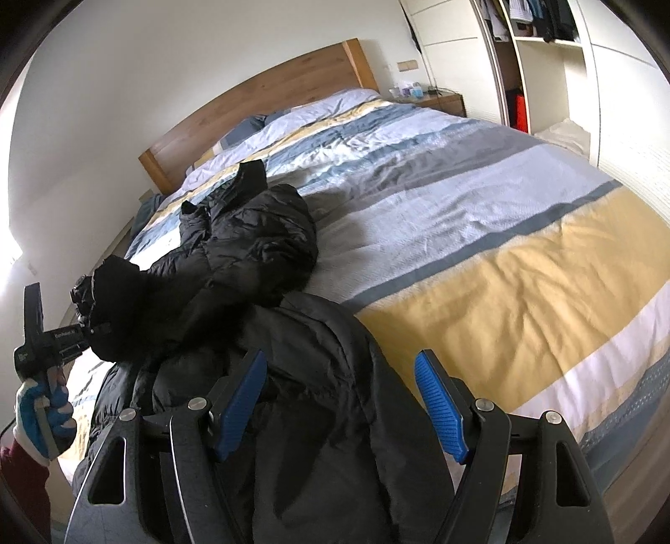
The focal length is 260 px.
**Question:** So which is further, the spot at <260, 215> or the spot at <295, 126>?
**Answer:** spot at <295, 126>

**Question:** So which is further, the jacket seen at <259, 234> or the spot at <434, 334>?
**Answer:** jacket seen at <259, 234>

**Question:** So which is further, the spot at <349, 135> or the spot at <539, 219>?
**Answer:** spot at <349, 135>

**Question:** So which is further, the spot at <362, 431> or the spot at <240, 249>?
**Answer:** spot at <240, 249>

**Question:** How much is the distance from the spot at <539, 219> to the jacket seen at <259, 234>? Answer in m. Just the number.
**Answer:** 0.41

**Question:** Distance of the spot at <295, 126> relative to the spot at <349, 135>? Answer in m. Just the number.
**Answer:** 0.64

